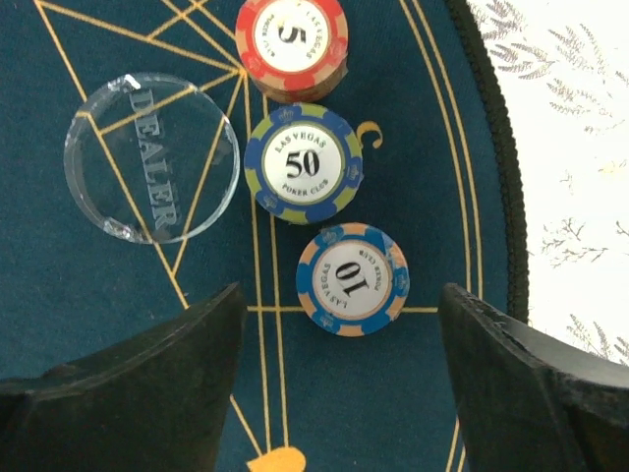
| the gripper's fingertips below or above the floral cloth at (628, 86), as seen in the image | below |
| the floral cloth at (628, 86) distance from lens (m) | 0.175 |
